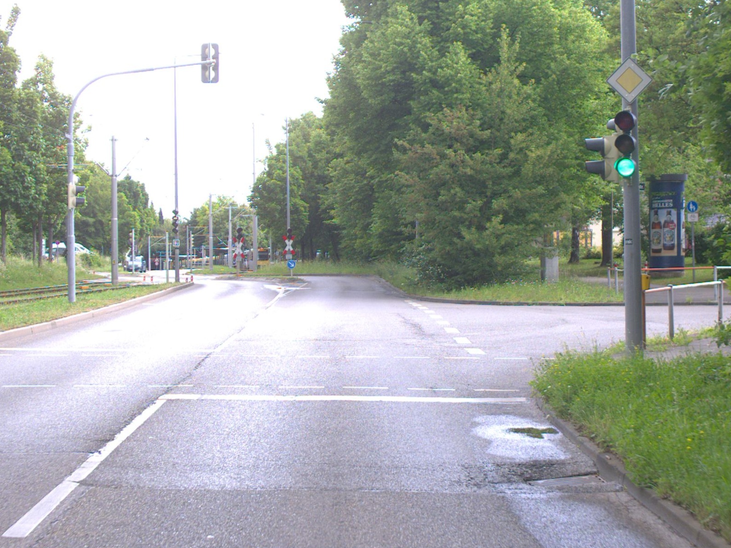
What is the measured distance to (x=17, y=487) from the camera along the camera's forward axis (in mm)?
9778

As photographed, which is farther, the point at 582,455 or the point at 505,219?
the point at 505,219

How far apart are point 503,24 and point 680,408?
43.8m

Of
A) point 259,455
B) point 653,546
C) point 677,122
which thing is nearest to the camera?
point 653,546

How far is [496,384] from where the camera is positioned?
18.1 m

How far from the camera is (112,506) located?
30.5 feet

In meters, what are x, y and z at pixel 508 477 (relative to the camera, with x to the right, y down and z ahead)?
(0.98, 1.39, 10.83)

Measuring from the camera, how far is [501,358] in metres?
22.2

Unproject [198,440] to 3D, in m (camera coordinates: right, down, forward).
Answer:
(-1.29, 1.28, 12.19)

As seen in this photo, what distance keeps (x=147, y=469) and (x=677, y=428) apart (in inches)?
143

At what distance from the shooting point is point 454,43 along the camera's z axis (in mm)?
55203

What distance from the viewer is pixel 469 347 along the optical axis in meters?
25.1

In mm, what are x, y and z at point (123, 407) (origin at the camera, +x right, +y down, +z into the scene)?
(-2273, 1246, 14786)

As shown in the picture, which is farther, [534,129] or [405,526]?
[534,129]

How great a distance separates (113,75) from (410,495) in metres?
29.8

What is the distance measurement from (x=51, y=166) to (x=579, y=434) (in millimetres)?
66867

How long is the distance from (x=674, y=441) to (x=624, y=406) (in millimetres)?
2206

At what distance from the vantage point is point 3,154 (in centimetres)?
6676

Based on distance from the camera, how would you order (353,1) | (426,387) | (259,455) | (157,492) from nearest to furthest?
(157,492)
(259,455)
(426,387)
(353,1)

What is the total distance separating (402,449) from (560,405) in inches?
103

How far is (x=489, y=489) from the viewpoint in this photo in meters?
10.2

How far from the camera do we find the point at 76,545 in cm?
805
